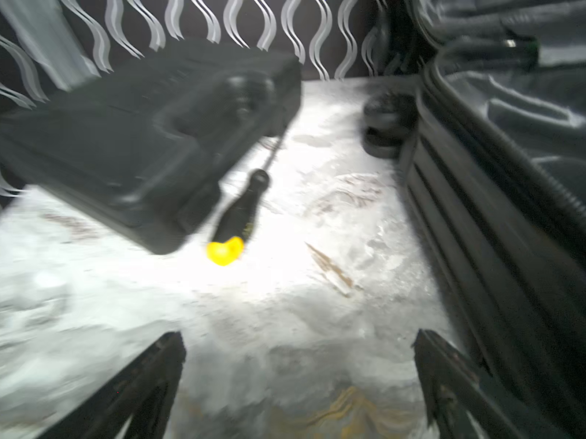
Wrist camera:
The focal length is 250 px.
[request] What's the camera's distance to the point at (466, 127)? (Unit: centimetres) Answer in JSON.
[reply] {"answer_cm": 11.9}
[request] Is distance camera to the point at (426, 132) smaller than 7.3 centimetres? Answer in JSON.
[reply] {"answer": false}
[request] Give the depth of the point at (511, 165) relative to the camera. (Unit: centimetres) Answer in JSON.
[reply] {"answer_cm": 9.3}
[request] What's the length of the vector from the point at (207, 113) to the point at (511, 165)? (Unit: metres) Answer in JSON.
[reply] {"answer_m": 0.223}
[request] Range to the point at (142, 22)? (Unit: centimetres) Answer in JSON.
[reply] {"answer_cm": 35.8}
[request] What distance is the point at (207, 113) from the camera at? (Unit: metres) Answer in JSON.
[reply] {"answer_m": 0.226}
